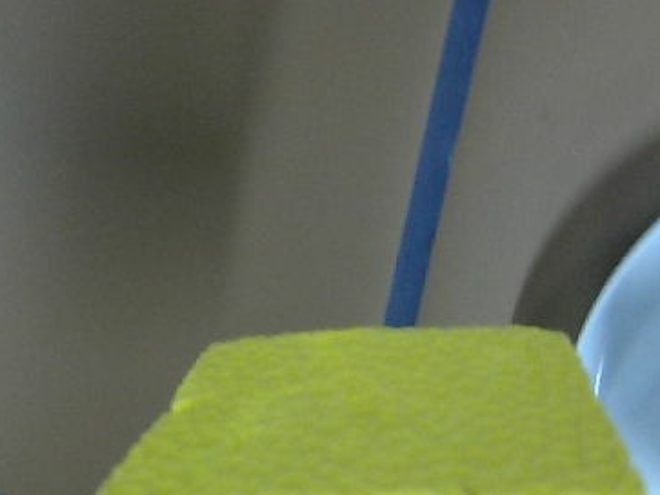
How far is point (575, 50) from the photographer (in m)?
0.241

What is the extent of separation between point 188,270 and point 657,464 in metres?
0.158

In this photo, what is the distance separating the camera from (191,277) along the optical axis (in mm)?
265

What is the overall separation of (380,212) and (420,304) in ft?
0.104

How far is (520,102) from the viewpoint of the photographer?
24.5cm

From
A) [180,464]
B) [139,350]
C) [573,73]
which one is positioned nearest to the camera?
[180,464]

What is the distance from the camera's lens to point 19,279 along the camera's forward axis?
0.884 feet

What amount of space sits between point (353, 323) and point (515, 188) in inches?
2.54

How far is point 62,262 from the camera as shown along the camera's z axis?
0.875 feet

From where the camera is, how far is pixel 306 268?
0.261 metres

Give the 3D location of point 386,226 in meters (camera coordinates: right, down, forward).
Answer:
(0.017, -0.006, 0.256)

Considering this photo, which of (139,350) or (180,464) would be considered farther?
(139,350)

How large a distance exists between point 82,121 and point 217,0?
0.055m

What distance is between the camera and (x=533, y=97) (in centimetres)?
24.5

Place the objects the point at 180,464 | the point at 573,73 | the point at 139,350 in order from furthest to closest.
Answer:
the point at 139,350
the point at 573,73
the point at 180,464

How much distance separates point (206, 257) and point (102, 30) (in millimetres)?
75

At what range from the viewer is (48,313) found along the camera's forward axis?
27.1 centimetres

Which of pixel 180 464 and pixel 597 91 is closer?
pixel 180 464

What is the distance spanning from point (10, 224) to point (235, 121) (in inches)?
3.16

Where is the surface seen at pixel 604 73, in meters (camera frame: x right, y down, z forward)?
(0.079, -0.050, 0.242)

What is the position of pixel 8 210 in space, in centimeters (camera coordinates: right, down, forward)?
(-10.2, -1.2, 26.4)

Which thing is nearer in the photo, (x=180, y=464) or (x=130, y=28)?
(x=180, y=464)

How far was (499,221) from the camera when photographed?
0.831 feet
